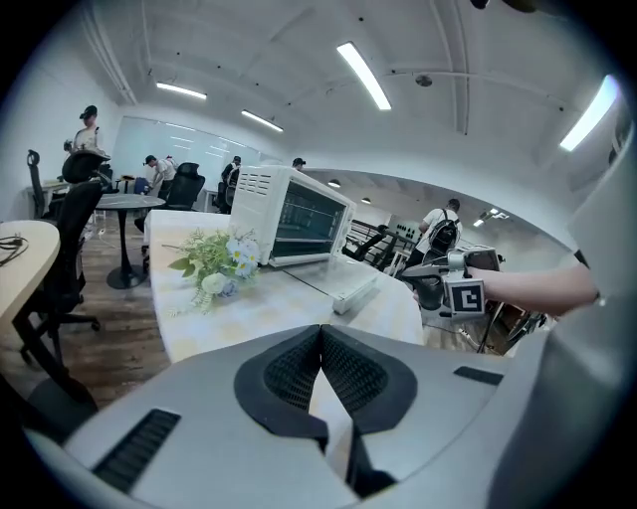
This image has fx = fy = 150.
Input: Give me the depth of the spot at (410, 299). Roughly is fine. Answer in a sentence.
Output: Relative to the camera, the spot at (410, 299) sits at a depth of 0.52 metres.
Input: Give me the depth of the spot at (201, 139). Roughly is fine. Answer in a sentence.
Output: Relative to the camera, the spot at (201, 139) sits at a depth of 2.78 metres.
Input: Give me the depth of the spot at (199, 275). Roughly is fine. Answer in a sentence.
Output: Relative to the camera, the spot at (199, 275) sits at a depth of 0.24 metres.
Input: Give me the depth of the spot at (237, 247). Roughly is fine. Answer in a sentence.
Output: Relative to the camera, the spot at (237, 247) sits at a depth of 0.26 metres.
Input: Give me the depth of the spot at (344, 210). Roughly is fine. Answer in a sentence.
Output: Relative to the camera, the spot at (344, 210) sits at a depth of 0.61 metres.
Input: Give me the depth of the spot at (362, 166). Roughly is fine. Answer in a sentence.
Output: Relative to the camera, the spot at (362, 166) sits at a depth of 3.31 metres.
